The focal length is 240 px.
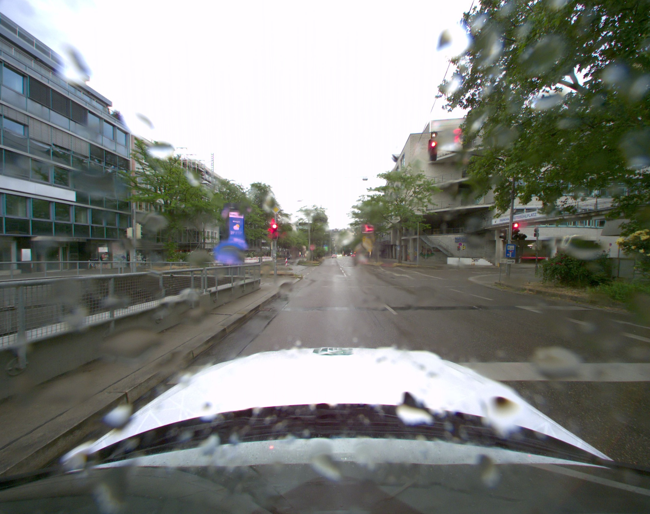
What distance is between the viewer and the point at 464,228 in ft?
126

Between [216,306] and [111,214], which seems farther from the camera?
[111,214]

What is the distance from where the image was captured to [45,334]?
31.1 feet

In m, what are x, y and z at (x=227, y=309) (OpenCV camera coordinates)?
(-2.75, 1.43, 6.52)

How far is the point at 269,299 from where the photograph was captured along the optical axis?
838 cm

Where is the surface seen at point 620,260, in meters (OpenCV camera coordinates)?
(14.02, 0.21, 11.72)

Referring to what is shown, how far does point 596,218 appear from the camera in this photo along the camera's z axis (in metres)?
17.6

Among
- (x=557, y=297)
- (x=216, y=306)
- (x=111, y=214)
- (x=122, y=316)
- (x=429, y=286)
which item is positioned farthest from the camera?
(x=111, y=214)

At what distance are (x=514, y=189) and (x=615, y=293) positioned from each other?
8.93 meters

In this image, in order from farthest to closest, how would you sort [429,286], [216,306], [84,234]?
[84,234] → [429,286] → [216,306]

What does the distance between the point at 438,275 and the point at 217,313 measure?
17.8 metres

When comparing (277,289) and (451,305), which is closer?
(451,305)

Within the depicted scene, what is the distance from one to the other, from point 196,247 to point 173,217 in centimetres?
1516

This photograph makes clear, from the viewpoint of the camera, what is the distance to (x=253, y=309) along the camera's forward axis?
668 cm

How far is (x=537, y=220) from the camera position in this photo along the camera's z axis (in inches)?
907

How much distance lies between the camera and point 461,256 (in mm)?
36356

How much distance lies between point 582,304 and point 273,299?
9881 mm

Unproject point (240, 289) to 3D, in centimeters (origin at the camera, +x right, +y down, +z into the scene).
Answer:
(-307, 116, 838)

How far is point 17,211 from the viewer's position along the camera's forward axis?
18803 mm

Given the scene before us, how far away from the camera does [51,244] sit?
2075cm

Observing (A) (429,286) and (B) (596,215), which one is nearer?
(A) (429,286)

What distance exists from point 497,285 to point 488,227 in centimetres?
2385

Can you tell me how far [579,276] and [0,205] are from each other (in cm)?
3422
